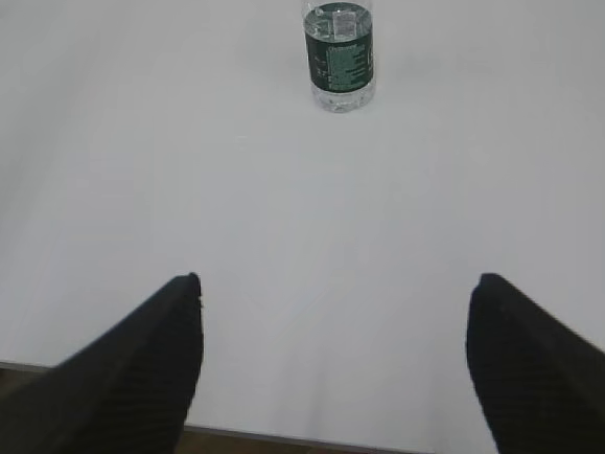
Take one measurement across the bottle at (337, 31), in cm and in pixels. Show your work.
Real size ≈ 5.4 cm
Endpoints: (306, 33), (371, 30)
Size in pixels = √((371 - 306)² + (33 - 30)²) = 65 px
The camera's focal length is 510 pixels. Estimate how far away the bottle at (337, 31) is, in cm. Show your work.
Depth = focal length · real size / size in pixels = 510 · 5.4 / 65 = 42.4 cm
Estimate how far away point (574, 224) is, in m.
0.39
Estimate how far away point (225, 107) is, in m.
0.50
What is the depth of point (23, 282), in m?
0.39
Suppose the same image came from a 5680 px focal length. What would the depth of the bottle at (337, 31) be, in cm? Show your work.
Depth = focal length · real size / size in pixels = 5680 · 5.4 / 65 = 471.9 cm
